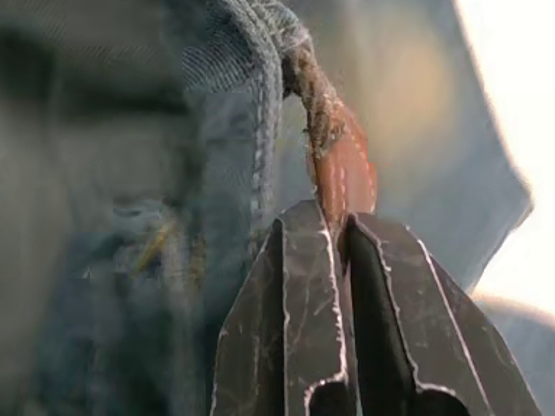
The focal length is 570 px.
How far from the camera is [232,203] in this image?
110 millimetres

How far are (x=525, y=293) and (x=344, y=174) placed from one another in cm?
29.1

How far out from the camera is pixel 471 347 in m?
0.07

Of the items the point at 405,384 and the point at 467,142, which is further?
the point at 467,142

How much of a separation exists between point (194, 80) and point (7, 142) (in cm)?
6.9

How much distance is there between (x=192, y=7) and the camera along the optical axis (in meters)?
0.12

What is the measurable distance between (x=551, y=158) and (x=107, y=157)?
1.165 feet

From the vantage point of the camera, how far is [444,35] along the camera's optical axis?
341mm

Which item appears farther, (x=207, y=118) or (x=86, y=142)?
(x=86, y=142)

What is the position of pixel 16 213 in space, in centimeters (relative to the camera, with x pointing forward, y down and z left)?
(16.0, 0.1, 7.3)

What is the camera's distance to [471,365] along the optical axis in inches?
2.55

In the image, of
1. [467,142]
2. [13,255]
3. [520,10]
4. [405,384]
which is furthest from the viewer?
[520,10]

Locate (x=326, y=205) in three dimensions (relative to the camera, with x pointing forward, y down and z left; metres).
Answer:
(0.095, -0.001, -0.008)

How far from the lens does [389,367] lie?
6.7 centimetres

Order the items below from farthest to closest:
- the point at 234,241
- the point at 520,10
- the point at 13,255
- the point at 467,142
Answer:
the point at 520,10 → the point at 467,142 → the point at 13,255 → the point at 234,241

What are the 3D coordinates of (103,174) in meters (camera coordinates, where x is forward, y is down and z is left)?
(0.165, -0.010, 0.050)

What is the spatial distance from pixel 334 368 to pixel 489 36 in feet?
1.24

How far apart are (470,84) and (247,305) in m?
0.32

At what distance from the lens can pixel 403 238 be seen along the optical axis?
8.5 centimetres

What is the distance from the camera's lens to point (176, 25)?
12.4 cm

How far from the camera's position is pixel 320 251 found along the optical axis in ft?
0.26

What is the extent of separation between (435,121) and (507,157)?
7.9cm

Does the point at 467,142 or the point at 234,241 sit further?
the point at 467,142
